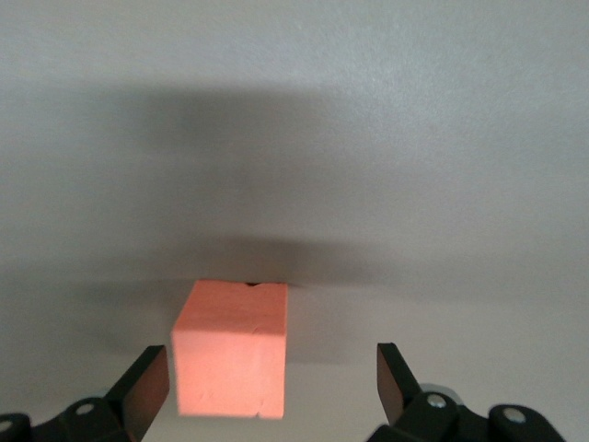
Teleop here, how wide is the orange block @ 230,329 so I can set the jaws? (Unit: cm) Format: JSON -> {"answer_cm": 6.2}
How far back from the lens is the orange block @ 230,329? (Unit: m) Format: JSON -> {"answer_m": 0.198}
